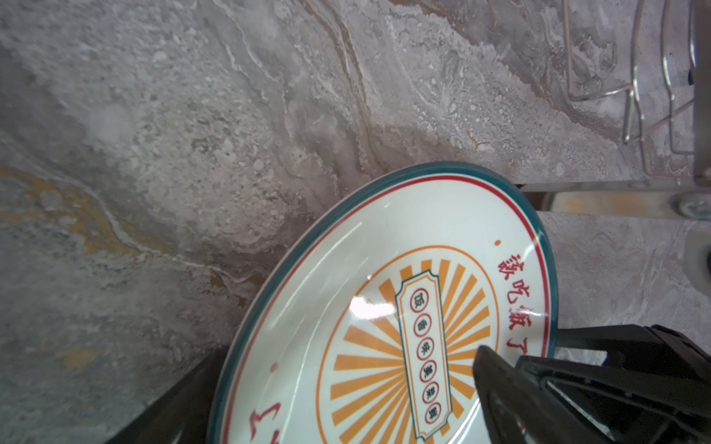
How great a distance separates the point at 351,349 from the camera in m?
0.12

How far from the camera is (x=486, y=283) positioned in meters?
0.15

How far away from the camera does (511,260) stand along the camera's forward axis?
0.15m

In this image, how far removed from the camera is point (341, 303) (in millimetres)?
110

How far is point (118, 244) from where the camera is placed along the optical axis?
8.6 cm

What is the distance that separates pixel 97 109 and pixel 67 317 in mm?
65

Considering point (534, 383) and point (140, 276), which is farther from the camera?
point (534, 383)

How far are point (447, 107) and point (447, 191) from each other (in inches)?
2.09

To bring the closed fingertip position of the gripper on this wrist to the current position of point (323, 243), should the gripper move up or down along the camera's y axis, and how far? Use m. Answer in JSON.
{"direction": "up", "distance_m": 0.042}

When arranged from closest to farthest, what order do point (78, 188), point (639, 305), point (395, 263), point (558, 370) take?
1. point (78, 188)
2. point (395, 263)
3. point (558, 370)
4. point (639, 305)

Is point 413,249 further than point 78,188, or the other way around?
point 413,249

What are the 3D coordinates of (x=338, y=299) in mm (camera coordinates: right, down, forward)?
(-6, 33, 108)

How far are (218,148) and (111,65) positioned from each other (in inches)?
1.49

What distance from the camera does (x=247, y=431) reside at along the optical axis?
3.41 inches

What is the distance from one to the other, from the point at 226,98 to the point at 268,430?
120 mm

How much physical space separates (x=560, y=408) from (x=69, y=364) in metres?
0.15

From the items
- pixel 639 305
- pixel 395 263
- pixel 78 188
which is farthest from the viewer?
pixel 639 305

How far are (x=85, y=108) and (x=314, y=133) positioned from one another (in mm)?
75

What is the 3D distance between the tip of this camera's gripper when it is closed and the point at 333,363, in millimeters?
23

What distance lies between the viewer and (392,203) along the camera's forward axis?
10.4cm

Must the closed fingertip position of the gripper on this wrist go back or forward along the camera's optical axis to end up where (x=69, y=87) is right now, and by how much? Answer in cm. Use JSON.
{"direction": "back", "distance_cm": 1.8}

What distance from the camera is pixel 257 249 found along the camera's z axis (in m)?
0.10

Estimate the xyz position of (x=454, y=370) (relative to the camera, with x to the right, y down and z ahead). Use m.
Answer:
(0.063, 0.088, 0.153)

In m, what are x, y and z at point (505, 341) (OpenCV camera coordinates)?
(0.100, 0.076, 0.164)

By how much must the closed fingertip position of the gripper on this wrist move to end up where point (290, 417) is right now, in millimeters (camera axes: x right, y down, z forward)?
(-26, 27, 8)

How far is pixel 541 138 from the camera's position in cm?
17.5

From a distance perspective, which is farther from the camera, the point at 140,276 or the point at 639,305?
the point at 639,305
